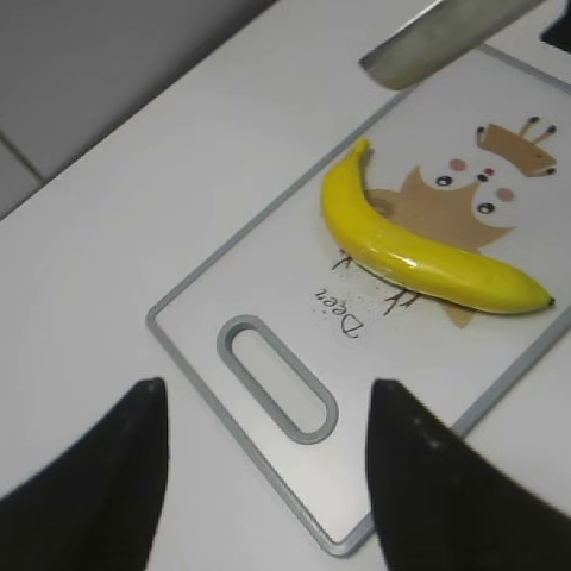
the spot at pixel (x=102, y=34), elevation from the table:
8.7 cm
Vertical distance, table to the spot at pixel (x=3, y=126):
7.8 cm
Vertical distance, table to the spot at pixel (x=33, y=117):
6.6 cm
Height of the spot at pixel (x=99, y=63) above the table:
6.7 cm
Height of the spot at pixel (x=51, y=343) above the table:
0.0 cm
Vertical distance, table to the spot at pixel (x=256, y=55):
0.0 cm
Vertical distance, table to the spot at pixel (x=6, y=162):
4.8 cm
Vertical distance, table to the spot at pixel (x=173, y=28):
4.6 cm
